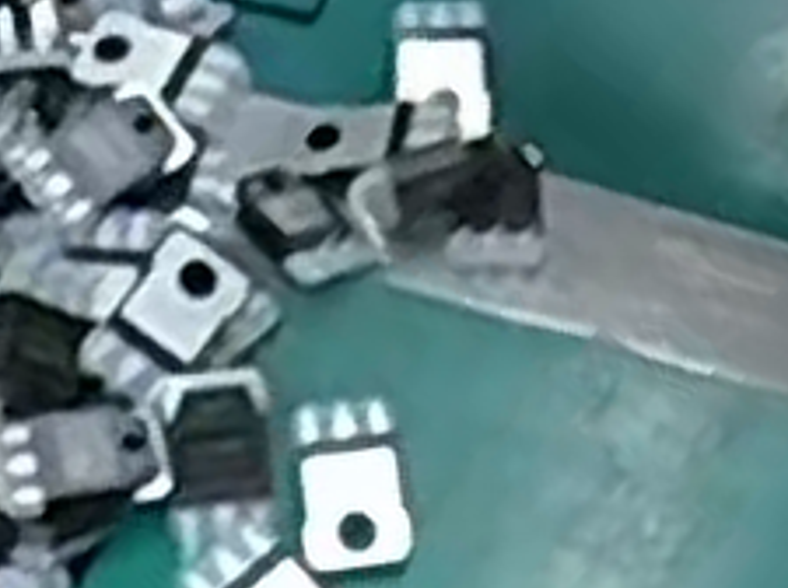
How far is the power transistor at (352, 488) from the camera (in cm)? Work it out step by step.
Edge pixels: (345, 400), (358, 578)
True size ≈ 2.8 cm
Apparent size = √((358 − 345)² + (578 − 400)²) = 178 px
Focal length ≈ 2250 px
Distance = focal length × true size / apparent size = 2250 × 2.8 / 178 = 35.4 cm
